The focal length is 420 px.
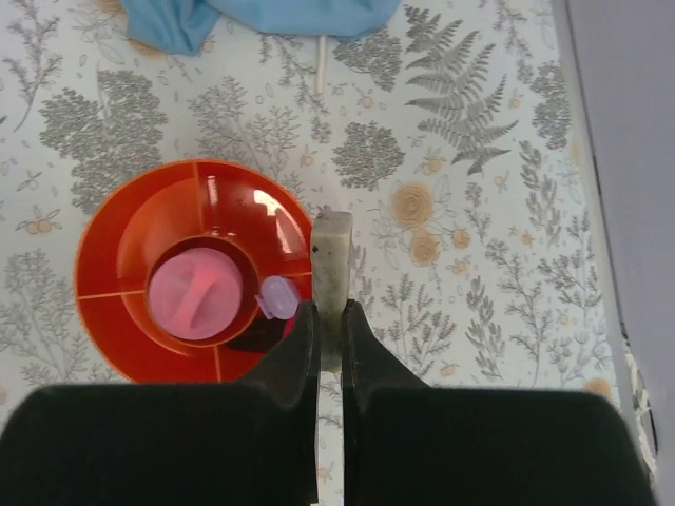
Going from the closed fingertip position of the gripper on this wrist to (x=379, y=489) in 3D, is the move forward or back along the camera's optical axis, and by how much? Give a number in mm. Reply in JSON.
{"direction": "back", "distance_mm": 111}

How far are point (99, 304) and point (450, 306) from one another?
28.8 cm

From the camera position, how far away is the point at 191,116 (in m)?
0.326

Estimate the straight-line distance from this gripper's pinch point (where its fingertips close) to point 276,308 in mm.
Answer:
67

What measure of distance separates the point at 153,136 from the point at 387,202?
0.199 meters

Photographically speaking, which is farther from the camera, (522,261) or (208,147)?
(522,261)

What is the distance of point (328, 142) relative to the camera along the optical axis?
0.351 meters

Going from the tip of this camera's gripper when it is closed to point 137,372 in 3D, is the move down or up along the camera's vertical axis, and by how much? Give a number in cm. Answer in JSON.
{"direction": "down", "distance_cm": 5.1}

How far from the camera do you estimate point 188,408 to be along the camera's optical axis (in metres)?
0.033

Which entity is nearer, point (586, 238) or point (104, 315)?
point (104, 315)

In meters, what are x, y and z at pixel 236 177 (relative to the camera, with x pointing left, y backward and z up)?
(0.063, -0.257, 0.050)

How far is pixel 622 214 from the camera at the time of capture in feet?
1.370

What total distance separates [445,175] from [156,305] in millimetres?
277

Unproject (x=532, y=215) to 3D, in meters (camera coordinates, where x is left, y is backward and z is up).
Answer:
(-0.188, -0.399, 0.041)

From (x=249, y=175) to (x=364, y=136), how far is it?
0.140 m

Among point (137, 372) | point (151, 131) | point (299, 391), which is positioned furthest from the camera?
point (151, 131)

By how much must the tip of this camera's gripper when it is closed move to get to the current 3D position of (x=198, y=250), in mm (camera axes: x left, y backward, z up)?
(67, -53, 23)

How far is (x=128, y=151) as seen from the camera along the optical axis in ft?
1.046

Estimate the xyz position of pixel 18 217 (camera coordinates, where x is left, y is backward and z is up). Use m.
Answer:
(0.240, -0.308, 0.030)

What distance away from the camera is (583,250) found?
415 mm

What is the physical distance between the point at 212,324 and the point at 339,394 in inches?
8.39

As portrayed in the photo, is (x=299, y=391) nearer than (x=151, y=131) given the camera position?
Yes

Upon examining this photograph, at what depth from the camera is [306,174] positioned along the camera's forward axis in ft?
1.146

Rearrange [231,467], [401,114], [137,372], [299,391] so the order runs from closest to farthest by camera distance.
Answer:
[231,467] < [299,391] < [137,372] < [401,114]

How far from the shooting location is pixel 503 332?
0.405 metres

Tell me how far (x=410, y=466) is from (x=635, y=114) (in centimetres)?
46.1

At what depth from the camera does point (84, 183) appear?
0.315 metres
